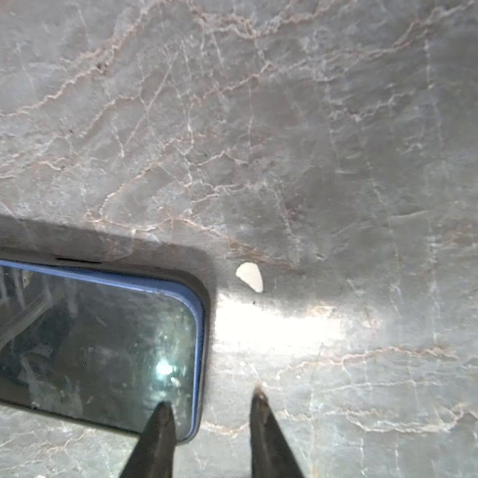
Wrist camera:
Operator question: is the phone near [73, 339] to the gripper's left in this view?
Yes.
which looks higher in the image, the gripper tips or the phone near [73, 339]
The phone near [73, 339].
